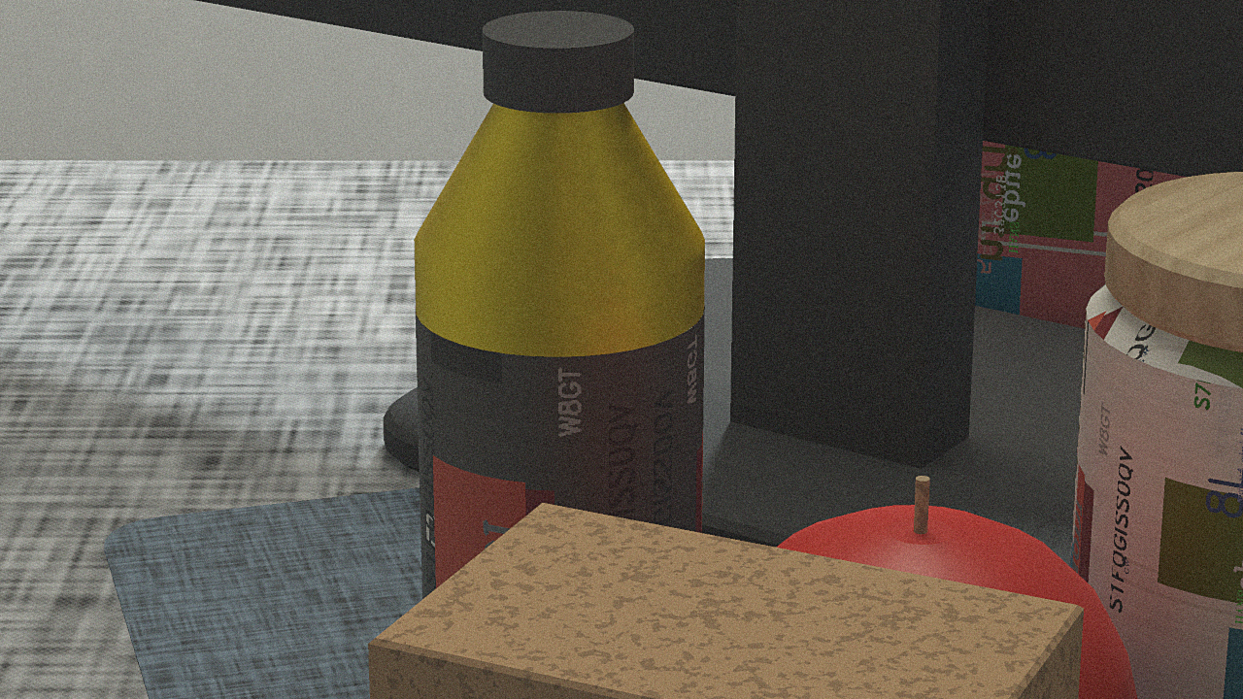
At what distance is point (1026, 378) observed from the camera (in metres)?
0.762

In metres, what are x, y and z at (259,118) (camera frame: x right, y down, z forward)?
(-0.468, -0.299, 3.731)

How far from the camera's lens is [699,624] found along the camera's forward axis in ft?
1.400

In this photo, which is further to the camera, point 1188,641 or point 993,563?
point 1188,641

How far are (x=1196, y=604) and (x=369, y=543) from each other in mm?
223

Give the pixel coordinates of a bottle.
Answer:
(556, 304)

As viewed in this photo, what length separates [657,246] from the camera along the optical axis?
56.6 centimetres

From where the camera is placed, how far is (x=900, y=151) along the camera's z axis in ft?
2.235

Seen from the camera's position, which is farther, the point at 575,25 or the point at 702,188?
the point at 702,188

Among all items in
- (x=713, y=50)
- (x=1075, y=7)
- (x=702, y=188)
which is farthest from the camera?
(x=702, y=188)

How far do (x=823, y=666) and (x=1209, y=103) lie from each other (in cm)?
28.8

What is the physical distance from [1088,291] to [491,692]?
42.8cm

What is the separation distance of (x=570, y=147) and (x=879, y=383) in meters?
0.167

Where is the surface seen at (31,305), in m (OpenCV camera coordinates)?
(-0.173, -0.013, 0.847)

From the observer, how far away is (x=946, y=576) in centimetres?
49.9

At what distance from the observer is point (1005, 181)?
0.809m

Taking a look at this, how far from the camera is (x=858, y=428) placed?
2.334 ft

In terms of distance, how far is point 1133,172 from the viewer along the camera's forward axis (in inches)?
31.32
